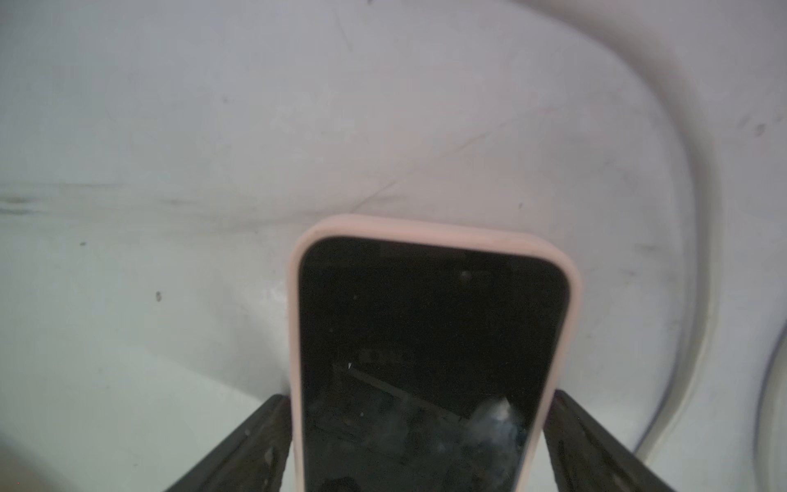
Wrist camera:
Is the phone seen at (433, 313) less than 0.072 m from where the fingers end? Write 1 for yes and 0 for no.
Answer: 1
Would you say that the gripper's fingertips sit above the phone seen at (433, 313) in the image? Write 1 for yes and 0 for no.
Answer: 0
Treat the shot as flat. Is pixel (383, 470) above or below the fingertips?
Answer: below
